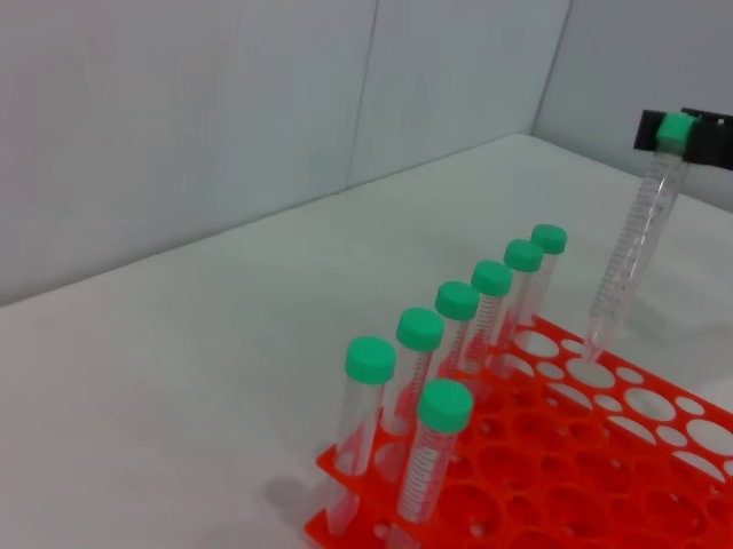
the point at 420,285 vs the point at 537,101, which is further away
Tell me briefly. Probably the point at 537,101.
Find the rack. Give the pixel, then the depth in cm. 355,520, 34.2 cm
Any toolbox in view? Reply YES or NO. NO
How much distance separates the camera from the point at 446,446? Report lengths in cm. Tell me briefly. Roughly 28.3 cm.
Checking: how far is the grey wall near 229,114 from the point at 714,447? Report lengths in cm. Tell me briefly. Roughly 41.9 cm.
